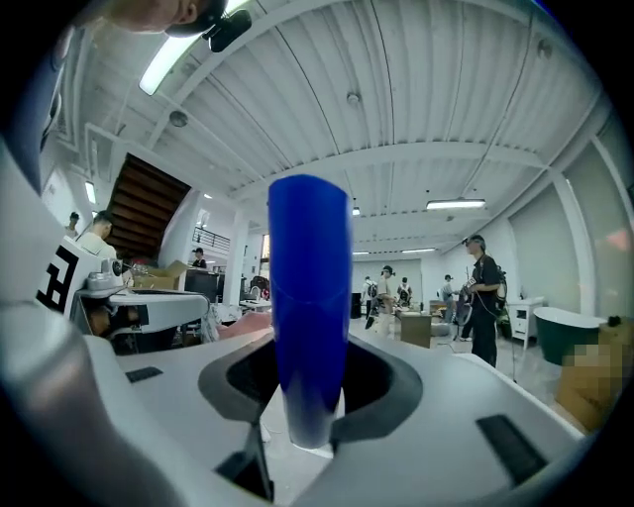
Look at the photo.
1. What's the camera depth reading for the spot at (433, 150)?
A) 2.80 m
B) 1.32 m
B
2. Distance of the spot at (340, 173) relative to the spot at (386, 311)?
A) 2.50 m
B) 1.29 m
A
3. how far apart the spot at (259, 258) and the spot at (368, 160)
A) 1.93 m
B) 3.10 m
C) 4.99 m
C
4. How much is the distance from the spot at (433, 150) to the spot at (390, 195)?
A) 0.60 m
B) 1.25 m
B
